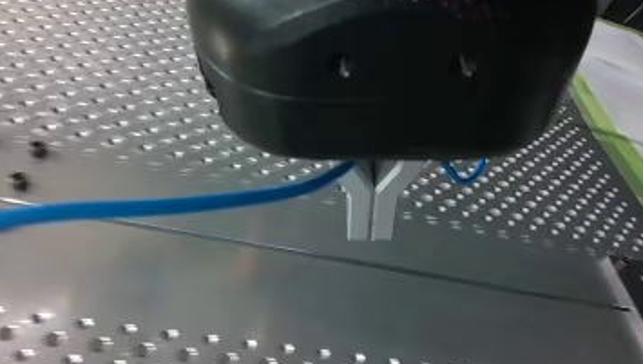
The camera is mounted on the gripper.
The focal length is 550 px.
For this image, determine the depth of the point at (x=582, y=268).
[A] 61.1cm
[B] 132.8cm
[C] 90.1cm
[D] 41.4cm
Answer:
[D] 41.4cm
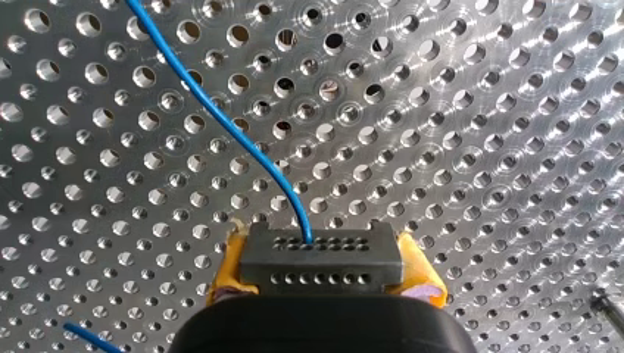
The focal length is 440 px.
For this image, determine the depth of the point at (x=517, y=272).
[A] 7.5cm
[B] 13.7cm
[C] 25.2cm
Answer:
[C] 25.2cm
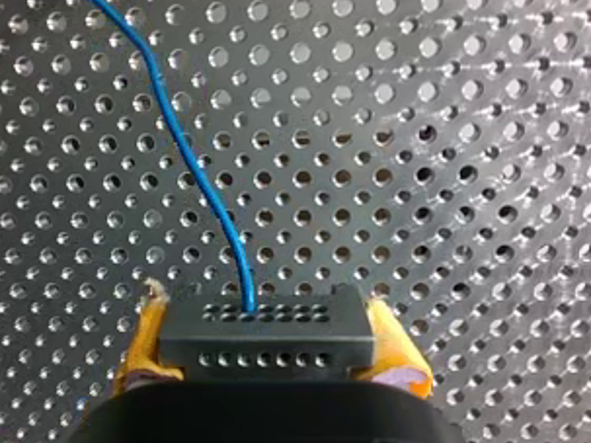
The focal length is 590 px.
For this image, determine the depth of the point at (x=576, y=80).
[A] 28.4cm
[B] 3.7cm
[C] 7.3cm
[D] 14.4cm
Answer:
[A] 28.4cm
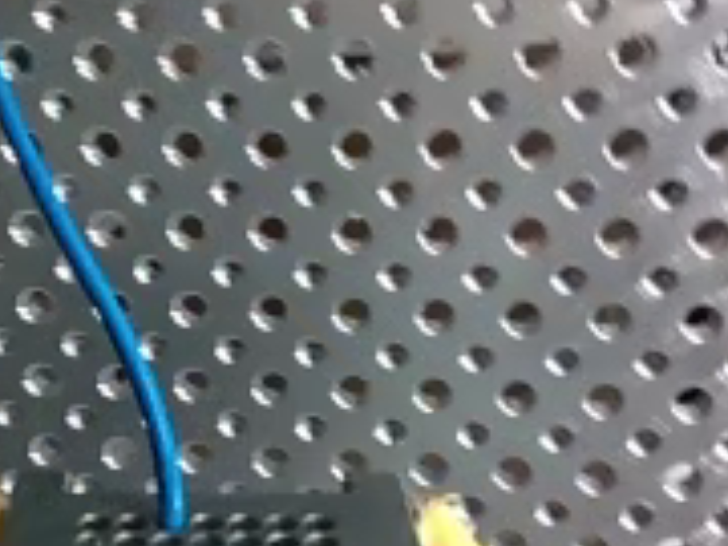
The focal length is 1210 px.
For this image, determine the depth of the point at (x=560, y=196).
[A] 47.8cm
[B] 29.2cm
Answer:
[B] 29.2cm
